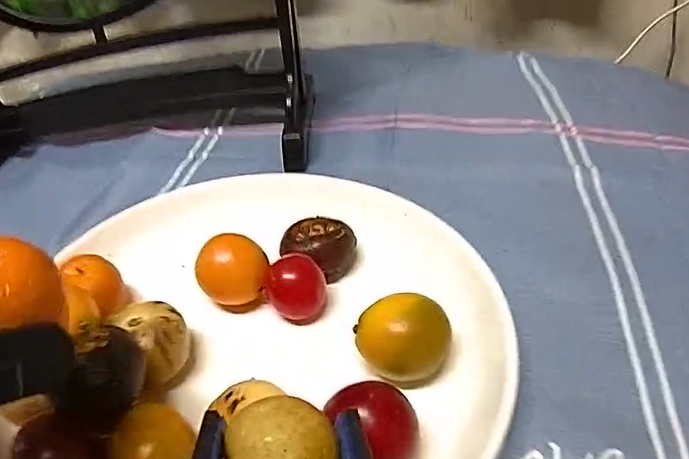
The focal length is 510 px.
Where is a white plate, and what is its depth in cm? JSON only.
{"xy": [409, 250], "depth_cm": 26.5}
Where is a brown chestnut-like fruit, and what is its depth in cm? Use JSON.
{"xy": [325, 239], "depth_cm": 26.9}
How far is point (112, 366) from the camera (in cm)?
18.7
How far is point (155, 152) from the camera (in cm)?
43.4
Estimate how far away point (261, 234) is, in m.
0.305
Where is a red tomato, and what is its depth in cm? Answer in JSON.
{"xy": [298, 288], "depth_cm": 24.7}
